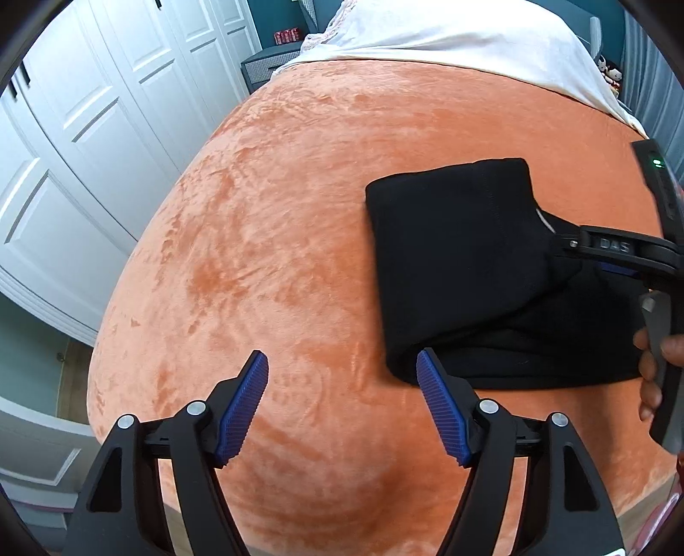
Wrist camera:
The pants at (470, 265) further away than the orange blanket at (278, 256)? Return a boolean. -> false
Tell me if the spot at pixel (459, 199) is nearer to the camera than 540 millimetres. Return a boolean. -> true
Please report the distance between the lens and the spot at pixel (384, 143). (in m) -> 0.377 metres
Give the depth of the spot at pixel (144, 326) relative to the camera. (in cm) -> 26.3 centimetres
